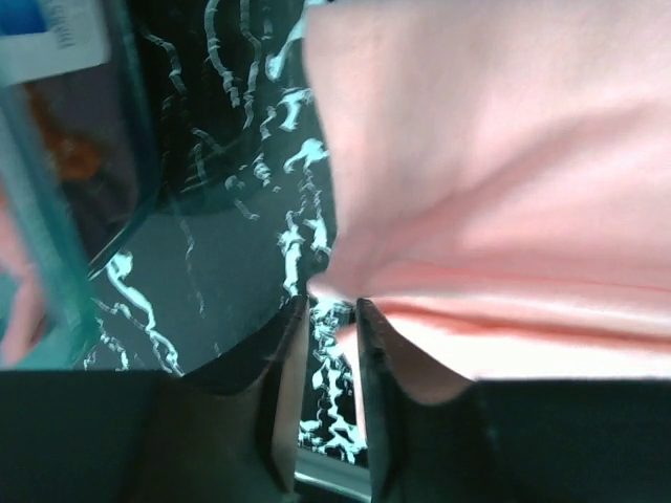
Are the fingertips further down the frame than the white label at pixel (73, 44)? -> Yes.
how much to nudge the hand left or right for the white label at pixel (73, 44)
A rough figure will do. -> I'd say 0.08 m left.
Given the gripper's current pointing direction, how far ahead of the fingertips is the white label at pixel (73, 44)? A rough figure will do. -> 0.05 m or so.
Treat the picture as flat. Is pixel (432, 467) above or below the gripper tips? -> Pixel (432, 467) appears below the gripper tips in the picture.
